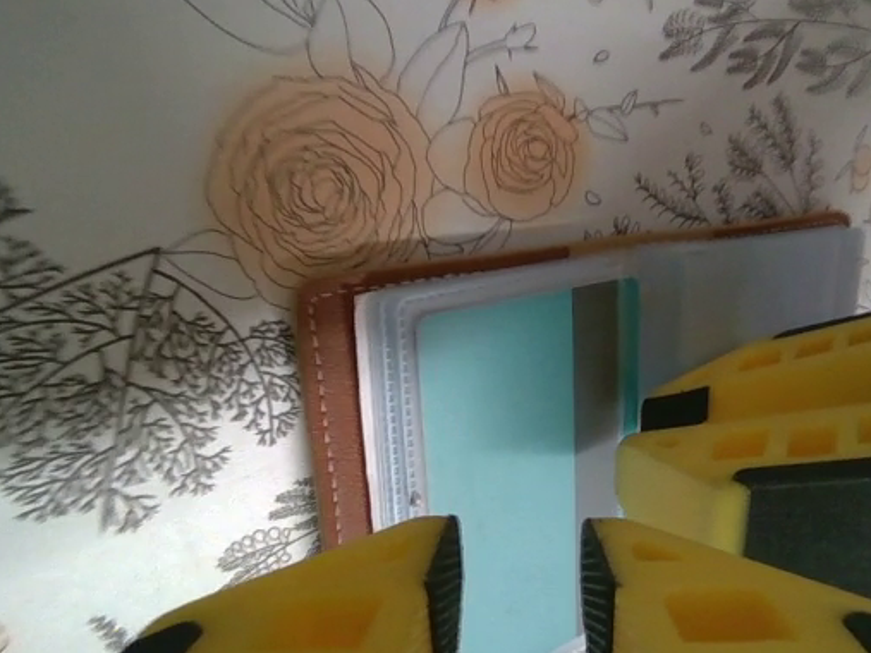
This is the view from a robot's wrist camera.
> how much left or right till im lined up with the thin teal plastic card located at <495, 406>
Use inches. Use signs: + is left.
0.2
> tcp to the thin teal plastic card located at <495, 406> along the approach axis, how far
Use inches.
1.7
